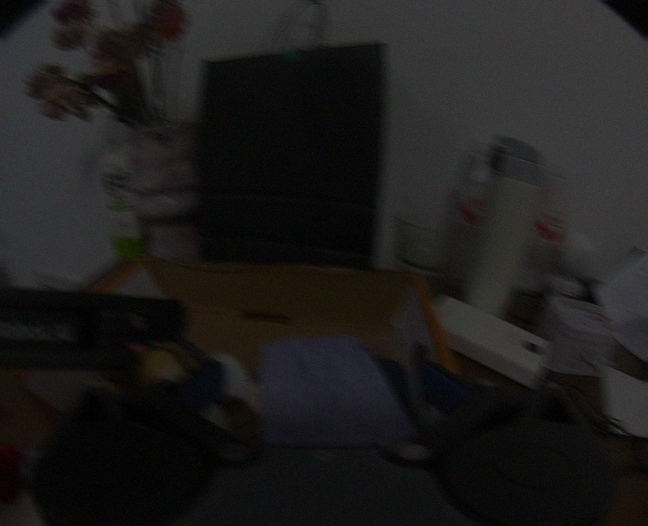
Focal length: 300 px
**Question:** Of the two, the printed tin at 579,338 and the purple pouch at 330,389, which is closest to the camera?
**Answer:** purple pouch

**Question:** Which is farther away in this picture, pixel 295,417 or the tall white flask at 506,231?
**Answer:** tall white flask at 506,231

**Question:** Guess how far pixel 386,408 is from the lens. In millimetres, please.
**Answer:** 193

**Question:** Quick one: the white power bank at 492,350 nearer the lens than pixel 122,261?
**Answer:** yes

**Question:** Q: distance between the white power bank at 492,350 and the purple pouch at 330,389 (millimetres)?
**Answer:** 183

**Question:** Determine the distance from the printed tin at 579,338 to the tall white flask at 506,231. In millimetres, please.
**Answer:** 153

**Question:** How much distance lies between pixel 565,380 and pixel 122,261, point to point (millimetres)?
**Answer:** 735

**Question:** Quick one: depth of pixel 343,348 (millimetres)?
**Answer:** 260

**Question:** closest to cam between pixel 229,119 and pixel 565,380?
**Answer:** pixel 565,380

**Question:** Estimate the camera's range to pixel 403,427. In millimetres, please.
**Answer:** 180

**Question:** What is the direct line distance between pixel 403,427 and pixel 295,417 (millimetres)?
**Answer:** 72

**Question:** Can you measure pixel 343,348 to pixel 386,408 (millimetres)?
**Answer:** 78

